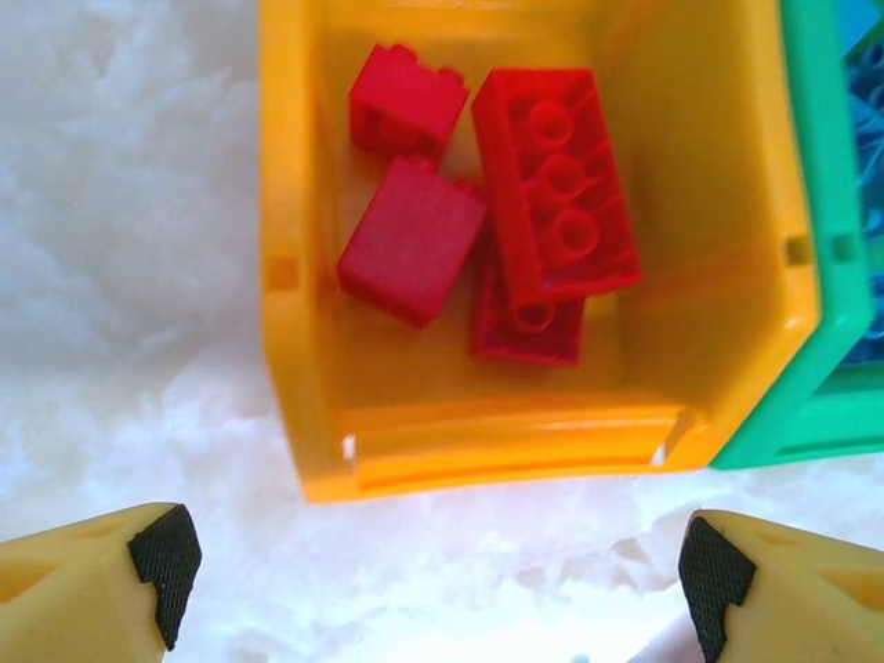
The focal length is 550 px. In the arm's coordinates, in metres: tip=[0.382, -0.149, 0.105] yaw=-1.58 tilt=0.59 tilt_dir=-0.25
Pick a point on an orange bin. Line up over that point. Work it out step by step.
Orange bin: pixel (391, 410)
Where the gripper would land: (403, 484)
Gap right in the picture ≈ -0.003 m
Gap up in the picture ≈ 0.020 m
Picture right, in the arm's axes = (cos(yaw), sin(yaw)) = (cos(-1.58), sin(-1.58)) = (-0.009, -1.000)
Picture up, in the arm's axes = (-sin(yaw), cos(yaw)) = (1.000, -0.009)
Move = gap right × picture right + gap up × picture up = -0.003 × (-0.009, -1.000) + 0.020 × (1.000, -0.009) = (0.020, 0.003) m
New position = tip + move = (0.382, -0.149) + (0.020, 0.003) = (0.402, -0.146) m
Length of the move = √(0.020² + 0.003²) = 0.02022 m
Already lined up (within 0.02 m)? 0.02022 ≥ 0.02, so no
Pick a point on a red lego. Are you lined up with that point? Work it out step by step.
Red lego: pixel (562, 228)
Where the gripper would land: (403, 484)
Gap right in the picture ≈ 0.041 m
Gap up in the picture ≈ 0.069 m
Picture right, in the arm's axes = (cos(yaw), sin(yaw)) = (cos(-1.58), sin(-1.58)) = (-0.009, -1.000)
Picture up, in the arm's axes = (-sin(yaw), cos(yaw)) = (1.000, -0.009)
Move = gap right × picture right + gap up × picture up = 0.041 × (-0.009, -1.000) + 0.069 × (1.000, -0.009) = (0.069, -0.042) m
New position = tip + move = (0.382, -0.149) + (0.069, -0.042) = (0.451, -0.191) m
Length of the move = √(0.069² + (-0.042)²) = 0.081 m
Lined up (within 0.02 m)? 0.081 ≥ 0.02, so no
